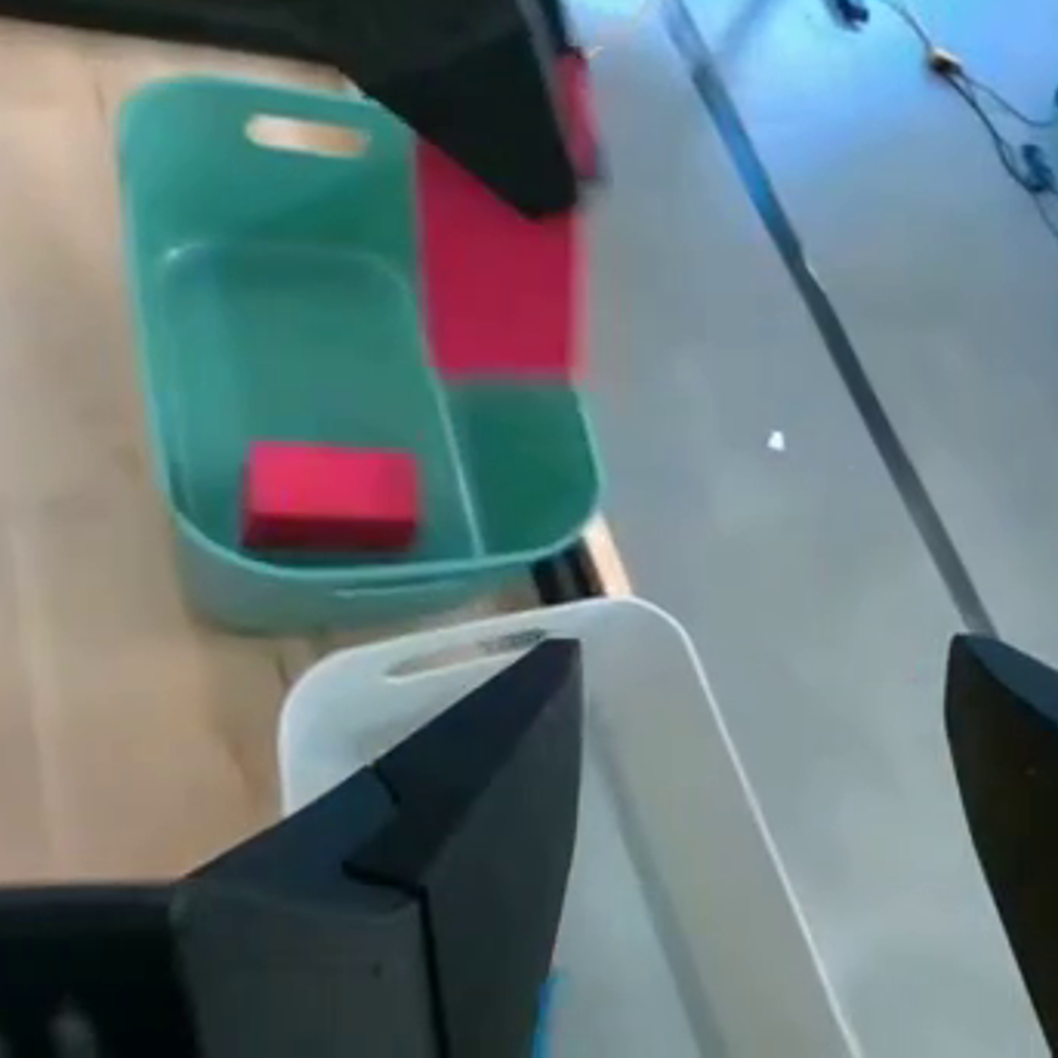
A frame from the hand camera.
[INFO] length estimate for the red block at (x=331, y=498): 59 mm
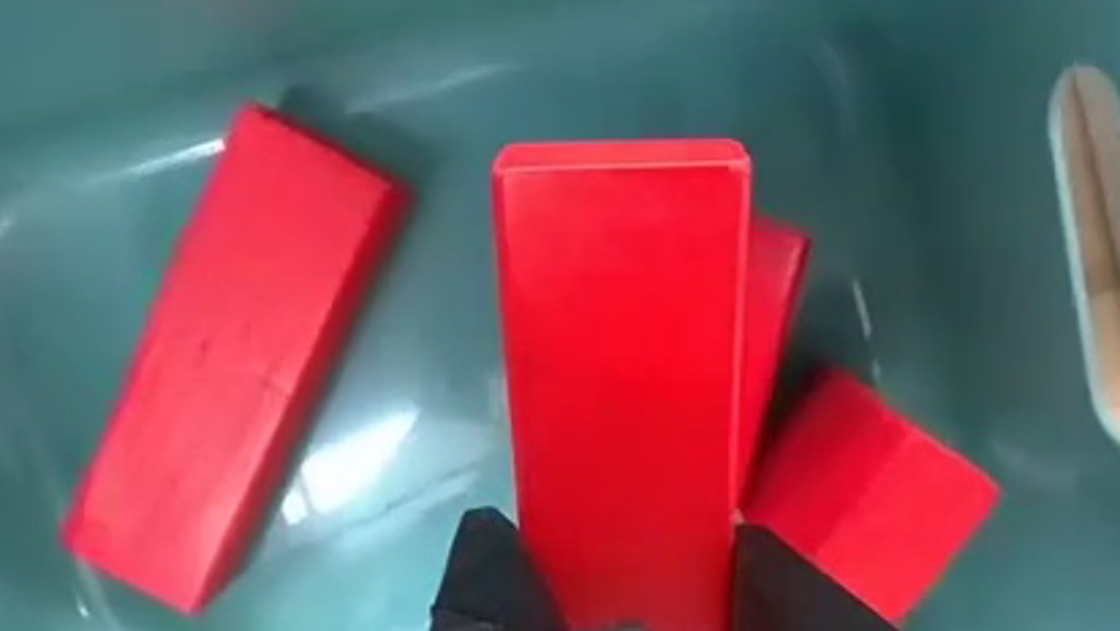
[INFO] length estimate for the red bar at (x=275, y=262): 88 mm
